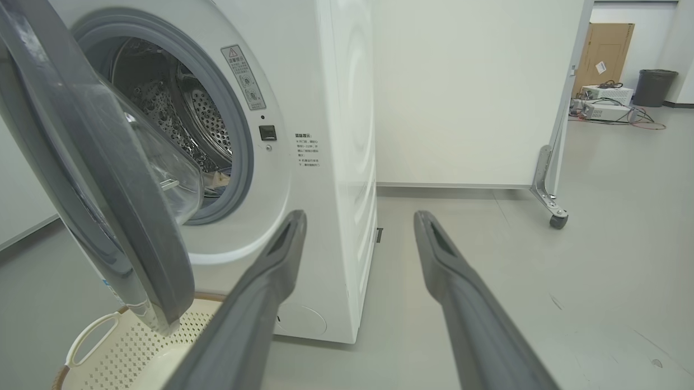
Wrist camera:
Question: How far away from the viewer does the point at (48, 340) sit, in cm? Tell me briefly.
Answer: Approximately 63.6 cm.

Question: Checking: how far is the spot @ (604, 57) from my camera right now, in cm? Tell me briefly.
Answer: Looks like 270.0 cm.

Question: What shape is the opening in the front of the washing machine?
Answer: The opening is round.

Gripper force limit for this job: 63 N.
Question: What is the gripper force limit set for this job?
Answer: 63 N

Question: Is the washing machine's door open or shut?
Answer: Open

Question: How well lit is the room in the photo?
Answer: The room is brightly and fairly evenly lit.

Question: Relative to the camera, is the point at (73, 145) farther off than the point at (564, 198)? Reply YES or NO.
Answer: NO

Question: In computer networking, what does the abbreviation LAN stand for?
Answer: Local area network

